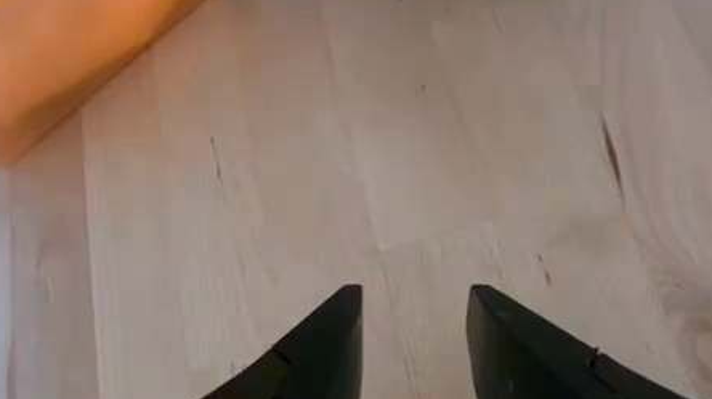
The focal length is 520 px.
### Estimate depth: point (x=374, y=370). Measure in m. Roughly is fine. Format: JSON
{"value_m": 0.20}

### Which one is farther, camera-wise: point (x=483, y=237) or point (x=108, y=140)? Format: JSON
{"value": "point (x=108, y=140)"}

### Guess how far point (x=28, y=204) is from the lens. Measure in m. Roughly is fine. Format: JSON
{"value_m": 0.27}

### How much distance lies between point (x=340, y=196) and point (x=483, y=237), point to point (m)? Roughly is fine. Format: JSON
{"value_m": 0.06}

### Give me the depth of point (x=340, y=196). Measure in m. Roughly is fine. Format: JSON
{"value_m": 0.22}

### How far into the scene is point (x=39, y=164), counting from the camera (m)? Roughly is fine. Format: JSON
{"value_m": 0.28}

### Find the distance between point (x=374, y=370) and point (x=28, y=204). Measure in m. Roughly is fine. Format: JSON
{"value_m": 0.20}

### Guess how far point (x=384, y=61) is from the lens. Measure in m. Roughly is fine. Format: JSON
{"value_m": 0.24}

